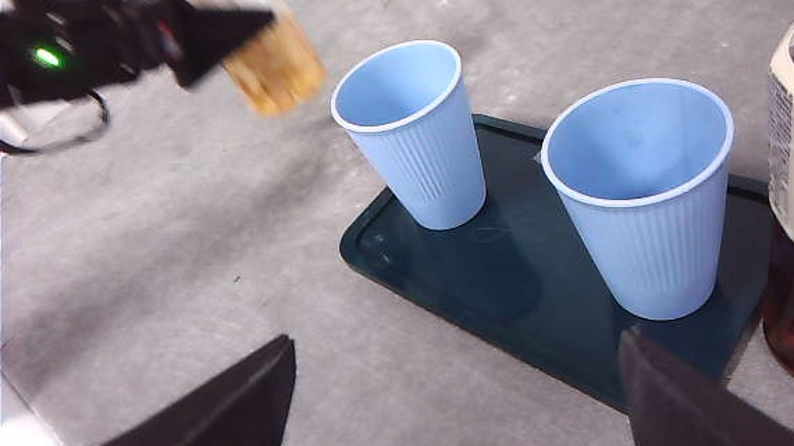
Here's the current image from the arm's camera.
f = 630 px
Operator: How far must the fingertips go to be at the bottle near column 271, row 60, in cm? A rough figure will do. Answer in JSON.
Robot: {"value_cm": 33}
